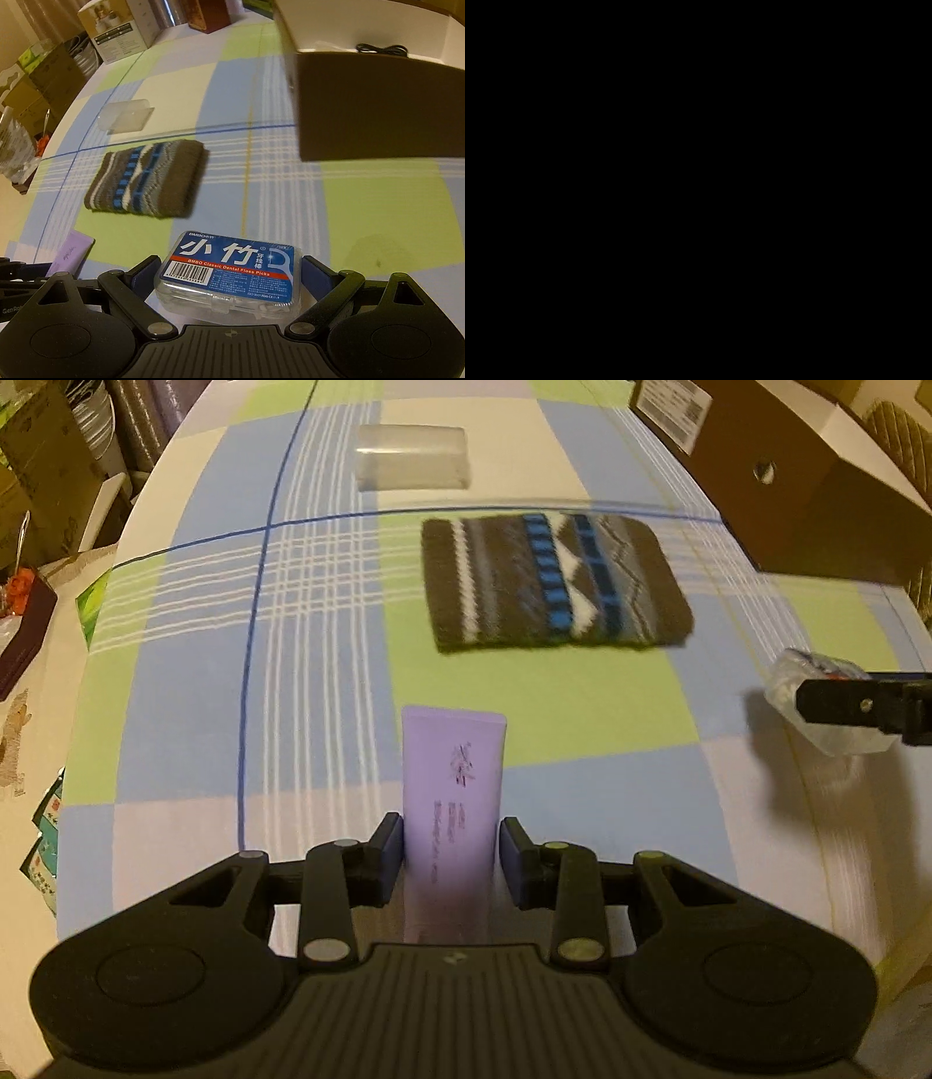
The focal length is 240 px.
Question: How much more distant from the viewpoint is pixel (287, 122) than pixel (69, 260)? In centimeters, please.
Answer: 5.9 cm more distance.

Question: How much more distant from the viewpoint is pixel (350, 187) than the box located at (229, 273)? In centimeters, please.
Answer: 9.6 cm more distance.

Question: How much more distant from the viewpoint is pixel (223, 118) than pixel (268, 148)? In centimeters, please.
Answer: 4.0 cm more distance.

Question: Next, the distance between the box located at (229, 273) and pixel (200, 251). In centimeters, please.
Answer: My estimate is 2.2 cm.

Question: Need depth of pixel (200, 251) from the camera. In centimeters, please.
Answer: It's about 12.9 cm away.

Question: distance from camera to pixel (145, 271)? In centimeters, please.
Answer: About 11.0 cm from the camera.

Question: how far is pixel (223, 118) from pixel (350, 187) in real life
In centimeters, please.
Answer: roughly 17.5 cm

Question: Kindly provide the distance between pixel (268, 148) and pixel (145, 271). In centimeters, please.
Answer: Estimated: 19.1 cm.

